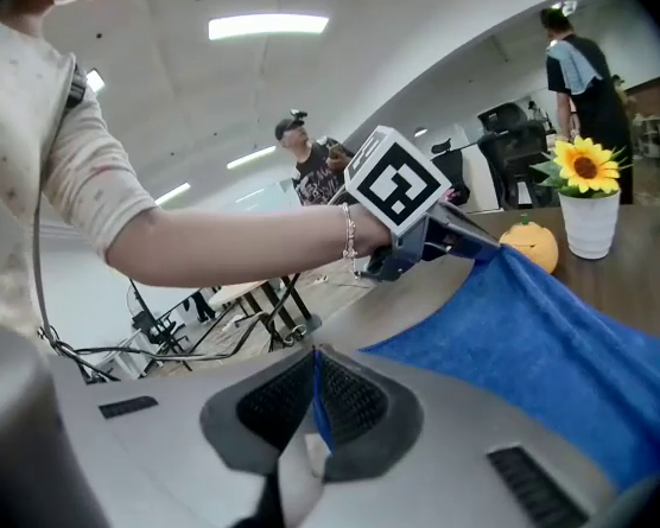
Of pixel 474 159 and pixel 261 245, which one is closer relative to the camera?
pixel 261 245

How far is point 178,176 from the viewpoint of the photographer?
3396 mm

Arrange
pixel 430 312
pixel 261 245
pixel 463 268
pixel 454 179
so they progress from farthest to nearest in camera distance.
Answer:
pixel 454 179
pixel 463 268
pixel 430 312
pixel 261 245

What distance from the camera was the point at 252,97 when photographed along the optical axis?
246.1 centimetres

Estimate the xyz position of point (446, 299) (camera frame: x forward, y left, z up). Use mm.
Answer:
(261, -189, -58)

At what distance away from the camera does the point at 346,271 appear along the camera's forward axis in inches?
106.57

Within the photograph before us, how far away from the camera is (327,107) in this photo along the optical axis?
9.697 ft

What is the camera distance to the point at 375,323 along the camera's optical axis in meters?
0.294

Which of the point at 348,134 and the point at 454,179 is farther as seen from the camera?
the point at 348,134

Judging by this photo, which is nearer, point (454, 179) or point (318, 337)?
point (318, 337)

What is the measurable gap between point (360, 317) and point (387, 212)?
22.8cm

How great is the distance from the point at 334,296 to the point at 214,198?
407.8 cm

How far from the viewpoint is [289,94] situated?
9.144 feet

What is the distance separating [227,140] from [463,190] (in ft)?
15.774

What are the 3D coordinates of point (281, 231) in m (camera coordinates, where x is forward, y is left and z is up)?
(0.172, 0.048, 0.032)

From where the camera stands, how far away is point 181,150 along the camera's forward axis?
106.56 inches

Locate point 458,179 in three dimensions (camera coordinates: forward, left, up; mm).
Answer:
(1896, -1654, 1058)

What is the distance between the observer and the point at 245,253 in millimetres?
165

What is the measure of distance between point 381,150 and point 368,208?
0.051 m

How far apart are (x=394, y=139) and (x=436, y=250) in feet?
0.419

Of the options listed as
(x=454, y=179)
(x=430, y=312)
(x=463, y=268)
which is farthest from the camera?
(x=454, y=179)

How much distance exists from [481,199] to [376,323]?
8.692 ft

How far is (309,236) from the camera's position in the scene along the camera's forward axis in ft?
0.582
